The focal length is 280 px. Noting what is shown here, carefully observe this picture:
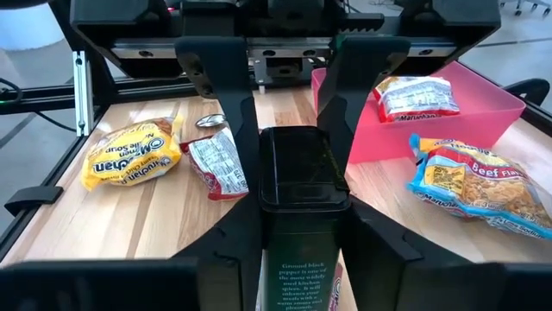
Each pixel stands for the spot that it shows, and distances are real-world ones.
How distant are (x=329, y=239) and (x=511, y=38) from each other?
13.961 ft

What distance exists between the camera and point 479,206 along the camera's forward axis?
279 millimetres

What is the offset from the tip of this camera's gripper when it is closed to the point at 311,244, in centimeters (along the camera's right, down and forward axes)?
(0.1, 1.1, -1.4)

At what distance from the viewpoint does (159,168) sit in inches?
14.69

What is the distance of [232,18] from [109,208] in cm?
32.4

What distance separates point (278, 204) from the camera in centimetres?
9.1

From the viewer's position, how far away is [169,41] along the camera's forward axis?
0.130 m

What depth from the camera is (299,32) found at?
0.131 metres

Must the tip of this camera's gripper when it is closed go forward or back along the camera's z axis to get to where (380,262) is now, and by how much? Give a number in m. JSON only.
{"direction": "back", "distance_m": 0.042}

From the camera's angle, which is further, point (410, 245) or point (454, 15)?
point (454, 15)

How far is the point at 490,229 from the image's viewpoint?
0.989 ft

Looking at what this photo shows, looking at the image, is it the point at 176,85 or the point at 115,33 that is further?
the point at 176,85

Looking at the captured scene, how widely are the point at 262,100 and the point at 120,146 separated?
0.883 feet

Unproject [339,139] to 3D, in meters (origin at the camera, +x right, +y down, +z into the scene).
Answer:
(0.028, -0.008, 0.126)

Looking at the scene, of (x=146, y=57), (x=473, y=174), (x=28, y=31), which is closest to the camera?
(x=146, y=57)

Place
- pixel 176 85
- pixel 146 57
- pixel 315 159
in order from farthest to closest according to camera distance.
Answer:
pixel 176 85, pixel 146 57, pixel 315 159

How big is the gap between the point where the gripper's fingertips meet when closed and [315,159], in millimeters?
18

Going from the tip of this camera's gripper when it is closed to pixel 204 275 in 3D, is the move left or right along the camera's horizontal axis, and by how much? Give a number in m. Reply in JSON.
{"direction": "left", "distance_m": 0.020}

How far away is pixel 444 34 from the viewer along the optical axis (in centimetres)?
13.0

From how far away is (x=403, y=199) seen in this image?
0.340m

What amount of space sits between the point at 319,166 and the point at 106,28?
103mm

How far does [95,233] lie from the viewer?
32.2 centimetres

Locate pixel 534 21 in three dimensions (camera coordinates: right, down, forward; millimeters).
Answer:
(3245, -1698, 3520)

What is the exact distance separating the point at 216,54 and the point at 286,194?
0.064 meters

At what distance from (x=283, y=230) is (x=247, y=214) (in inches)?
0.63

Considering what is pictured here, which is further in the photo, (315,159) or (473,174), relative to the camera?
(473,174)

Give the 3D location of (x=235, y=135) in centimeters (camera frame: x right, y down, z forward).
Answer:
(-1.8, -0.9, 12.4)
